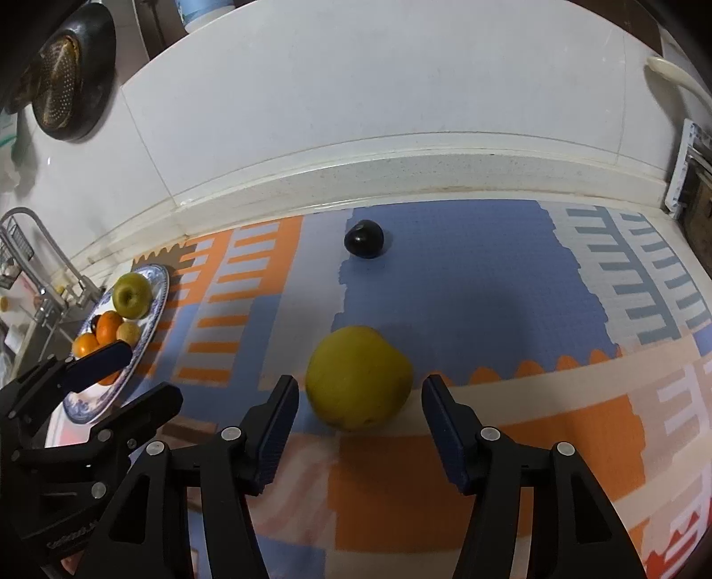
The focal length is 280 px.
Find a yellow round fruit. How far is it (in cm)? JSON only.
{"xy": [358, 379], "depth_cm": 10.5}
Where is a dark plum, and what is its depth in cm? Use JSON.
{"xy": [364, 239], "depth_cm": 20.0}
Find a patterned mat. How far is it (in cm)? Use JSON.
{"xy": [489, 285], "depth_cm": 17.5}
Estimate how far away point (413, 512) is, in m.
0.10
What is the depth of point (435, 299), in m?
0.18
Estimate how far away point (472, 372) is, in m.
0.14
